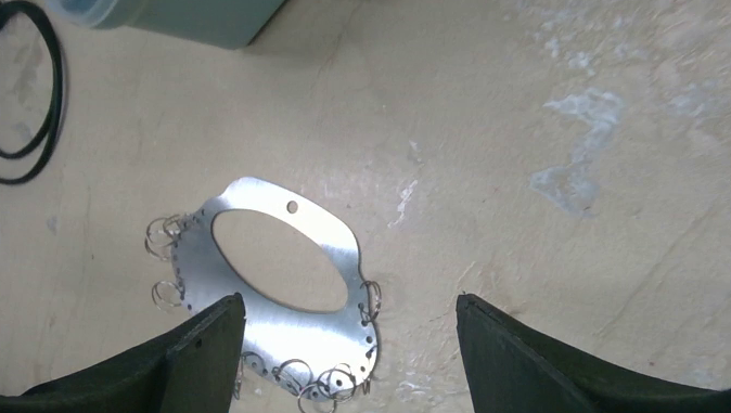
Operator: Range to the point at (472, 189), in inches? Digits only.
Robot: 9.6
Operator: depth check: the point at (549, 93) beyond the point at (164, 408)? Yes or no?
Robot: yes
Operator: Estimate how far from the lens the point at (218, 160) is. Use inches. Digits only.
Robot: 12.6
